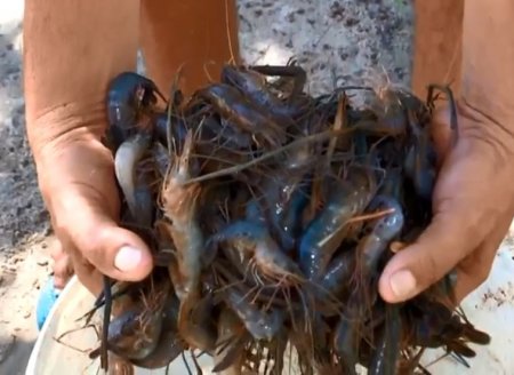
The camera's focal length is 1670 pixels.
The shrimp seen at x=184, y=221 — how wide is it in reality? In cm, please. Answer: 2.0 cm
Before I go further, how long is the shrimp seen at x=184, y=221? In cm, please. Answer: 10.5 cm
